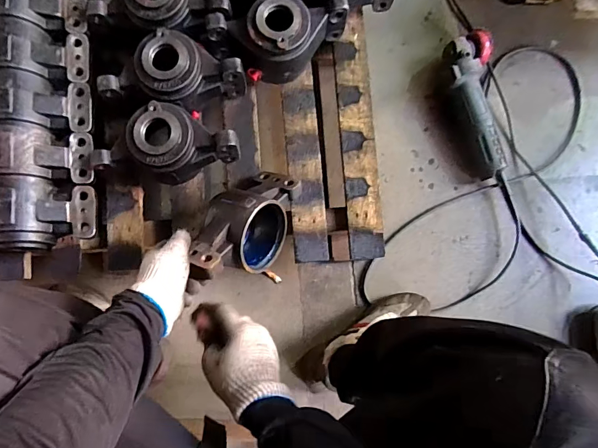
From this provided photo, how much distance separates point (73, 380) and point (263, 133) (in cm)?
59.3

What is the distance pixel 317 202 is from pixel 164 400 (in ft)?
1.484

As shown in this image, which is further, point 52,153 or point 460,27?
point 460,27

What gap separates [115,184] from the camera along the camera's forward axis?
0.654 metres

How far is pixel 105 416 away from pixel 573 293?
79.8 cm

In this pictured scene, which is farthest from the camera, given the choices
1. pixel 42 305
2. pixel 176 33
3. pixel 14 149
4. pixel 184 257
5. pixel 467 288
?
pixel 467 288

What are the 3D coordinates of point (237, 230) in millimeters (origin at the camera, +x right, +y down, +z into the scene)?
(-87, 11, 536)

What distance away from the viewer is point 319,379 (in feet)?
2.164

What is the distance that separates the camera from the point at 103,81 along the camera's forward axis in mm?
601

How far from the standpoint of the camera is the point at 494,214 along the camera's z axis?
776 mm

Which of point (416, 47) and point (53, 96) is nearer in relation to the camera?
point (53, 96)

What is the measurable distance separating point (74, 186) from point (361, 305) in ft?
1.764

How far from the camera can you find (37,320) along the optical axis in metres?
0.350

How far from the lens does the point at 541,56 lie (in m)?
0.821

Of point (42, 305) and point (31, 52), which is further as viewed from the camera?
point (31, 52)

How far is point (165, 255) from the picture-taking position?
465mm

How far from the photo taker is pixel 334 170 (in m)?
0.762

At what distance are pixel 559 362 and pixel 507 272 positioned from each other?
48.2 cm

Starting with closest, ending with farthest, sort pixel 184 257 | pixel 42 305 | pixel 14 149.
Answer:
pixel 42 305 < pixel 184 257 < pixel 14 149

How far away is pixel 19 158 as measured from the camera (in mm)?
557

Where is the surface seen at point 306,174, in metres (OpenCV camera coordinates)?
(0.009, -0.082, 0.681)

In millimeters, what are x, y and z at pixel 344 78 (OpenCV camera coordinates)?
(74, -247, 708)

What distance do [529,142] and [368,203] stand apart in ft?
1.177
